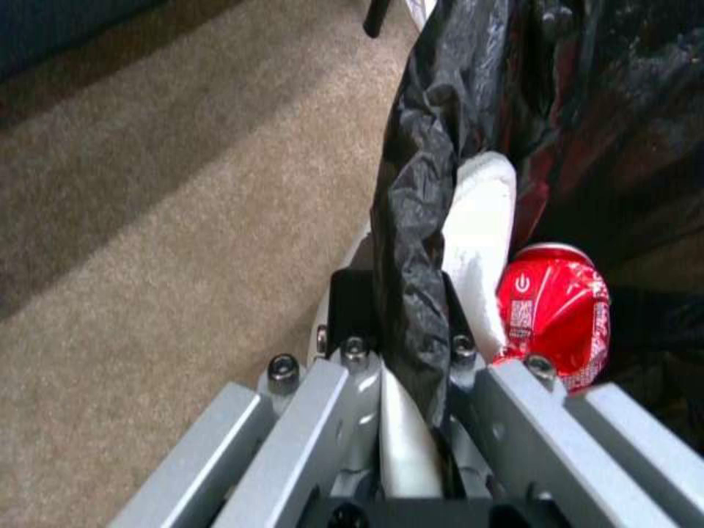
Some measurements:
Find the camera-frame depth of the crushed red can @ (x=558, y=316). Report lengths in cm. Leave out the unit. 20.1
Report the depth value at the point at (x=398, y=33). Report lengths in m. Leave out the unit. 0.544
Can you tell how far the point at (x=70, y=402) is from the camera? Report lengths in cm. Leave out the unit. 29.3
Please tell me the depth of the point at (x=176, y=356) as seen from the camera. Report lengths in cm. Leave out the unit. 32.7
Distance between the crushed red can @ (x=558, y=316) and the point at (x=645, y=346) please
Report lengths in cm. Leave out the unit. 5.9
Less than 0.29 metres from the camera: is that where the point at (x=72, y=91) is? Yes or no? No
